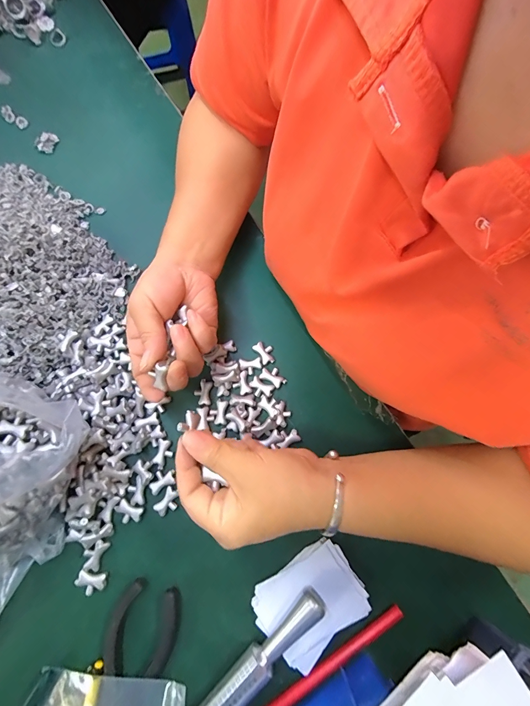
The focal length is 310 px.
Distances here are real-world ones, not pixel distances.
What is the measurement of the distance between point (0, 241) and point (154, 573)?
1.117 feet

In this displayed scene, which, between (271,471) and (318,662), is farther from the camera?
(318,662)

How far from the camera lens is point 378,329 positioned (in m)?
0.202

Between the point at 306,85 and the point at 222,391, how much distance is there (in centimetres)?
23.8

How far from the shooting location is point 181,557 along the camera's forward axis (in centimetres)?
27.3

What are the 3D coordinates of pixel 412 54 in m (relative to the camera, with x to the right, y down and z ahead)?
(0.057, -0.115, 0.120)

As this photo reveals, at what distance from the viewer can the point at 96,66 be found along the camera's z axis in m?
0.414

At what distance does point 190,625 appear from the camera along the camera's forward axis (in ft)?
0.843

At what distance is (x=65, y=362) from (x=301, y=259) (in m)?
0.252

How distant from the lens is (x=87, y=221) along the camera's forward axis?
35.9 centimetres

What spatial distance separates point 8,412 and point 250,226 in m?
0.290

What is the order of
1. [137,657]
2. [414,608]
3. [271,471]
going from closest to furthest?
1. [271,471]
2. [137,657]
3. [414,608]

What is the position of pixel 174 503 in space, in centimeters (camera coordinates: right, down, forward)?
(-8.1, 13.5, 27.9)

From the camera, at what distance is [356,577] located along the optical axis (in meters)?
0.265

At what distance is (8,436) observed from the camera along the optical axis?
24.8 centimetres

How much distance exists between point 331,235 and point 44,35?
0.532 m

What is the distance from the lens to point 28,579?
26.3 cm

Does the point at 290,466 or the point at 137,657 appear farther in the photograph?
the point at 137,657

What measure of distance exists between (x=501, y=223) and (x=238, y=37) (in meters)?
0.219

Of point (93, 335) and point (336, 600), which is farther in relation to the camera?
point (93, 335)

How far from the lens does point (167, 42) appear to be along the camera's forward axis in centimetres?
117.1

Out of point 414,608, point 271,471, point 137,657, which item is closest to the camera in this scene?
point 271,471

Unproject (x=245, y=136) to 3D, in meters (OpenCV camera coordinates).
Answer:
(-0.018, -0.205, 0.294)
